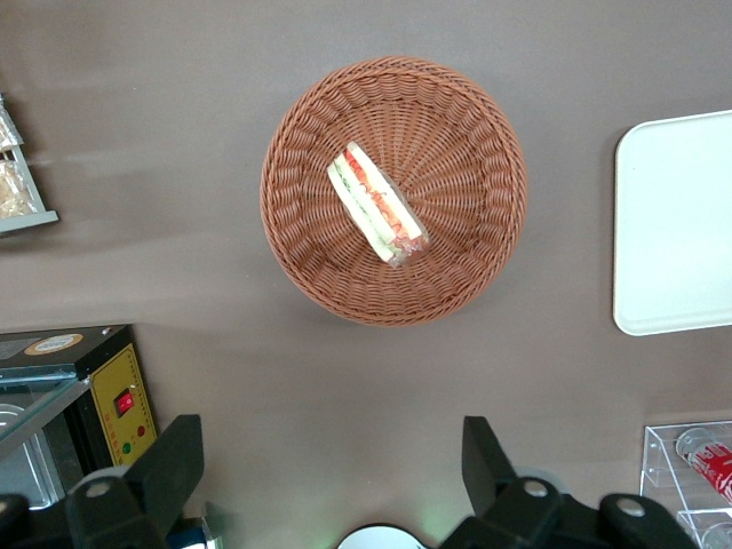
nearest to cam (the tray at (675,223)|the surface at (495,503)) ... The surface at (495,503)
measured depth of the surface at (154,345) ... 60.8 cm
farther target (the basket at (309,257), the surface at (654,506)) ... The basket at (309,257)
